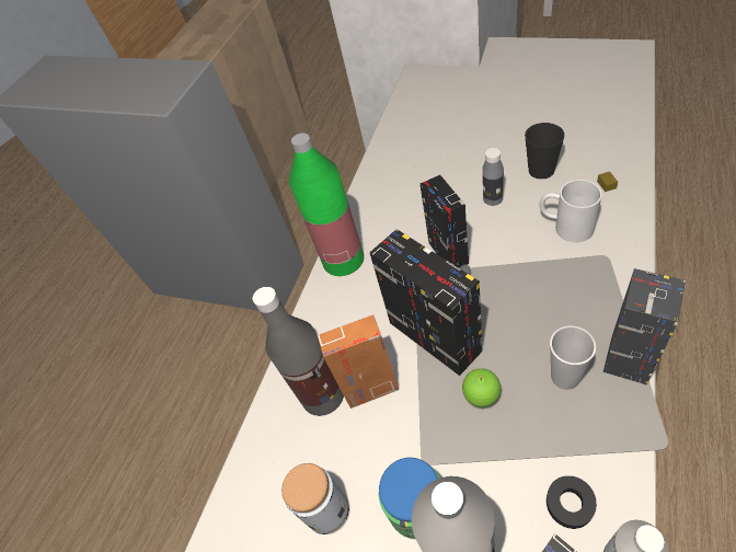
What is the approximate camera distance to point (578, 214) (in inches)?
38.46

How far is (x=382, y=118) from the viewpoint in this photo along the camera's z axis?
1389 mm

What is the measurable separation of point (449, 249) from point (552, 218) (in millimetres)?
237

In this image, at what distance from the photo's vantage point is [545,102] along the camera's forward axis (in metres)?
1.314

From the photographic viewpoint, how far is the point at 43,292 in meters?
2.342

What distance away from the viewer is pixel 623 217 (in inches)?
41.48

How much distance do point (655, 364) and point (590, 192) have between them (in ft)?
1.220

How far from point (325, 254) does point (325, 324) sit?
135 mm

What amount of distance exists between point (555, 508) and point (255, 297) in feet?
1.671

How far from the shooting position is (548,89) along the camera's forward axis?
4.407 feet

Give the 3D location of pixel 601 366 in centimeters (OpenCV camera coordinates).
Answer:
(39.0, 15.1, 87.3)

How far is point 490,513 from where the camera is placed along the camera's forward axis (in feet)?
1.824

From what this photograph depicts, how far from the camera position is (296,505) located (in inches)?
27.95

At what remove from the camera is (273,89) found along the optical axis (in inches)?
93.81

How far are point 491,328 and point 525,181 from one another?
0.386 meters

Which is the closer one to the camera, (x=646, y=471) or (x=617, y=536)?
(x=617, y=536)

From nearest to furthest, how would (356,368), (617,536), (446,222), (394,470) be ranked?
(617,536), (394,470), (356,368), (446,222)

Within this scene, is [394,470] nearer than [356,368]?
Yes

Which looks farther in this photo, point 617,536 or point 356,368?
point 356,368

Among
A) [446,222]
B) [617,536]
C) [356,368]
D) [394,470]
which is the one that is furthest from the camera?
[446,222]

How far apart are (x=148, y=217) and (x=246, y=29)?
897mm

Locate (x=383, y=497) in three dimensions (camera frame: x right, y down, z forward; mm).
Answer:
(22, 295, 718)

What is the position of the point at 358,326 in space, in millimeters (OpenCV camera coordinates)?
(-13, 75, 796)
